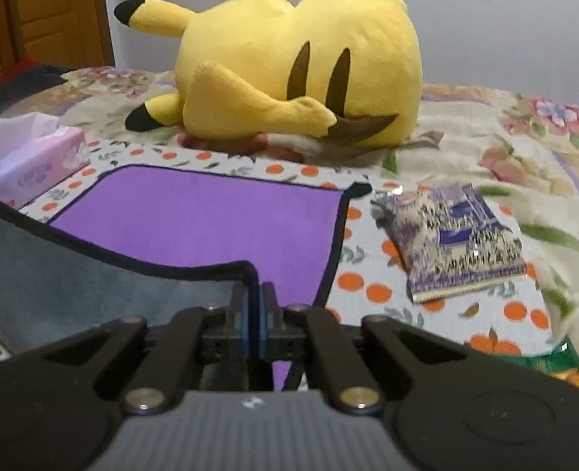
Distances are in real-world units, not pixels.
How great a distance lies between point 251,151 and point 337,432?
480 mm

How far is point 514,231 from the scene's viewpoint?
1.081 feet

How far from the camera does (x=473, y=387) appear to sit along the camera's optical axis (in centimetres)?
5.9

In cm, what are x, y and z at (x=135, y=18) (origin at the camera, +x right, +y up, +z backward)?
(-25.1, 36.0, -49.2)

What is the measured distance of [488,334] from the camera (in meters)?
0.235

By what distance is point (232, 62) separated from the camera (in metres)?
0.458

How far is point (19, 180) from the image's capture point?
0.342 meters

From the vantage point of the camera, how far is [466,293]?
0.882ft

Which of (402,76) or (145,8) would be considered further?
(145,8)

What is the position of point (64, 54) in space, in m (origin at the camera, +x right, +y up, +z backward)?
(-1.063, 0.850, -1.344)

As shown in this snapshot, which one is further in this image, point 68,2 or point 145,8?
point 68,2

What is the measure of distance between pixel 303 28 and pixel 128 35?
5.354ft

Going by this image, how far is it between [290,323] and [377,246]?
8.93 inches

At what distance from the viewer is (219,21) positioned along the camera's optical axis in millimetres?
464

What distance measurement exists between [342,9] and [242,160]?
0.830 feet

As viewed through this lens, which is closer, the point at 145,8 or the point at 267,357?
the point at 267,357

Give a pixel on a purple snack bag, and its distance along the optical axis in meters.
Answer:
(455, 242), 0.277 meters

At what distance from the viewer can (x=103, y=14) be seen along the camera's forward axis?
4.881 feet
